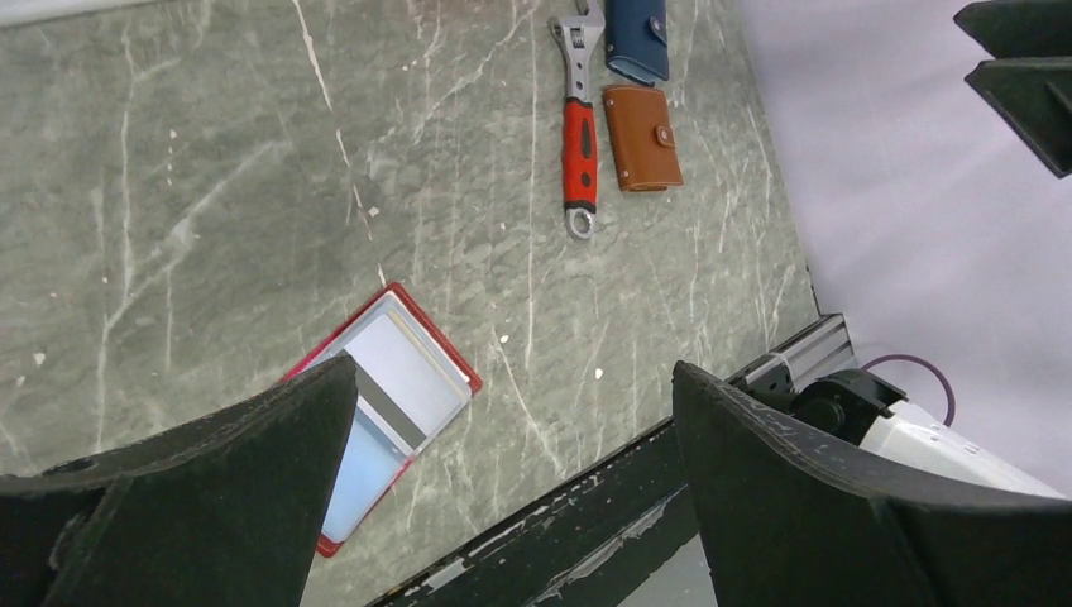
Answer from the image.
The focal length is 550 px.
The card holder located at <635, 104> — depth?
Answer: 55.2 cm.
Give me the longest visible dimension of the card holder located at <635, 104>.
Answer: 10.8 cm.
